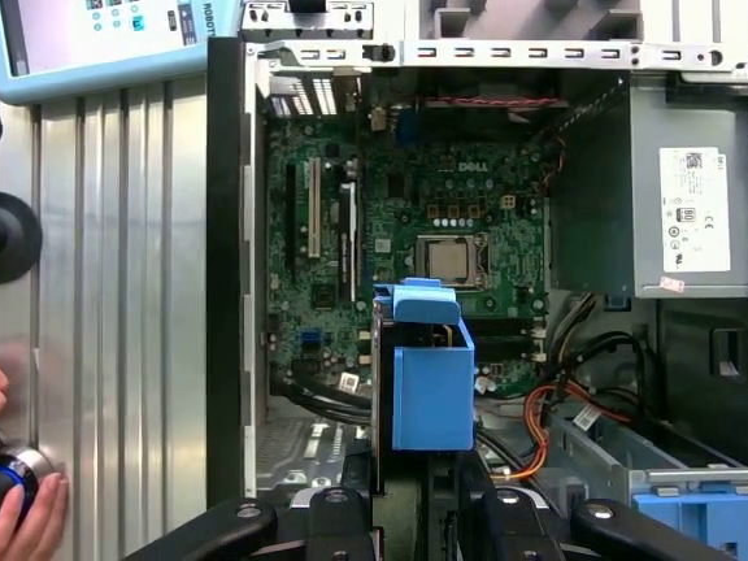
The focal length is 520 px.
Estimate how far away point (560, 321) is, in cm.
46.2
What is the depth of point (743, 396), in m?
0.345
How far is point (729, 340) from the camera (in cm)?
31.8
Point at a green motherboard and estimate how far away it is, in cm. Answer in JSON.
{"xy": [381, 207], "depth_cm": 45.2}
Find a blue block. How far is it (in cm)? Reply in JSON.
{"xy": [734, 522], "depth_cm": 30.1}
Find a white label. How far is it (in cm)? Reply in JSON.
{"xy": [692, 172], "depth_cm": 31.8}
